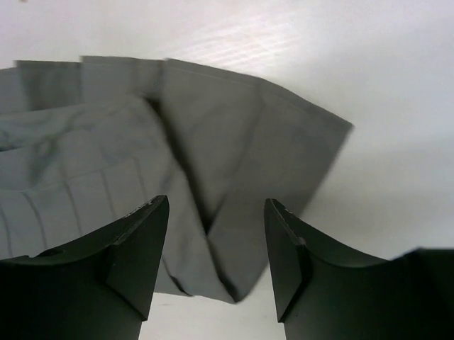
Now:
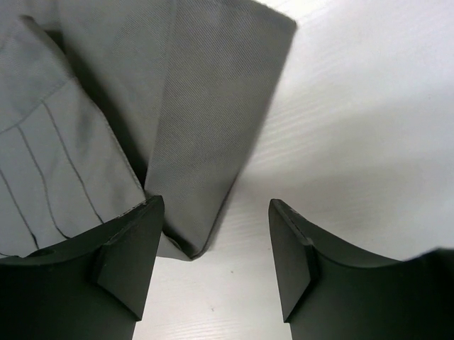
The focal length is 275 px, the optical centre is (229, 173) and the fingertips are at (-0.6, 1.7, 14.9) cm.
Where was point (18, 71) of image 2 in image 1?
[119, 132]
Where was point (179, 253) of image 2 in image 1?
[228, 296]
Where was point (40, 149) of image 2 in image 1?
[118, 193]
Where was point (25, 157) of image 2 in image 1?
[101, 197]
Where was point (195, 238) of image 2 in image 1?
[241, 284]
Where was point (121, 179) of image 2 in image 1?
[193, 231]
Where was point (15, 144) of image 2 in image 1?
[95, 185]
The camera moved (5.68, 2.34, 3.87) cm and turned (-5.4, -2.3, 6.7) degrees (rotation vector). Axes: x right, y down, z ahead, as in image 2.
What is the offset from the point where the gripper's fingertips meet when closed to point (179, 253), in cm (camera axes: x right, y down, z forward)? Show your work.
Match in image 1: (228, 296)
Lens distortion: small
With the camera's turn undone = (228, 296) rotated by (5.4, 2.3, -6.7) degrees = (251, 265)
Parallax in x = 251 - 179 = 72 px
Pixels from centre = 251 - 229 = 22 px
Depth = (focal length · move right - pixels from centre · move ahead) / parallax = (275 · 5.68 - 22 · 3.87) / 72 = (1562 - 85.14) / 72 = 1476.86 / 72 = 20.5 cm
Right of the camera = (x - centre x) · depth / focal length = (179 - 229) · 20.5 / 275 = -3.7 cm
Down from the camera = (y - centre y) · depth / focal length = (253 - 173) · 20.5 / 275 = 6.0 cm
From the fingertips = (right, down, depth) - fingertips = (-3.7, 6.0, 20.5) - (-0.6, 1.7, 14.9) = (-3.1, 4.3, 5.6) cm
If I closed now, would that point be between the fingertips? no
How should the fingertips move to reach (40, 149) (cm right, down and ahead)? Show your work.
Match in image 1: (118, 193)
Lens distortion: small
With the camera's turn undone = (118, 193) rotated by (5.4, 2.3, -6.7) degrees = (133, 179)
Parallax in x = 133 - 40 = 93 px
Pixels from centre = 133 - 229 = -96 px
Depth = (focal length · move right - pixels from centre · move ahead) / parallax = (275 · 5.68 - (-96) · 3.87) / 93 = (1562 - (-371.52)) / 93 = 1933.52 / 93 = 20.8 cm
Right of the camera ≈ -14.7 cm
Down from the camera ≈ -1.8 cm
From the fingertips = (right, down, depth) - fingertips = (-14.7, -1.8, 20.8) - (-0.6, 1.7, 14.9) = (-14.1, -3.5, 5.9) cm
If I closed now, would that point be between the fingertips? no
